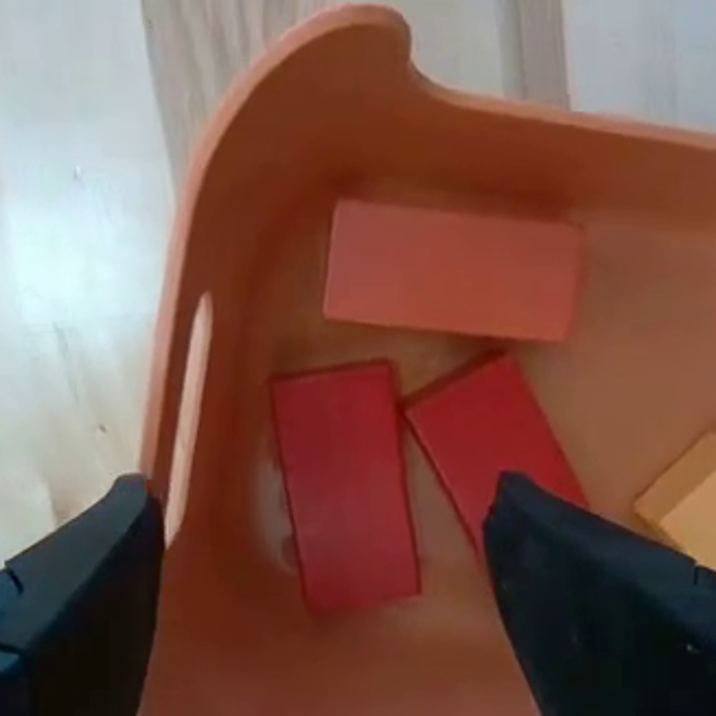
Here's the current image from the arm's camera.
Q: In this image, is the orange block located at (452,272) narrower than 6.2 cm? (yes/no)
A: yes
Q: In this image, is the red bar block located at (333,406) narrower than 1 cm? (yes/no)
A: no
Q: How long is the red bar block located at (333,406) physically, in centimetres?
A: 6.5 cm
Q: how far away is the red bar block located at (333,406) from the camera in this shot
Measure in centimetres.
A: 18.4 cm
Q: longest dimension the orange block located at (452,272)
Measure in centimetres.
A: 6.3 cm
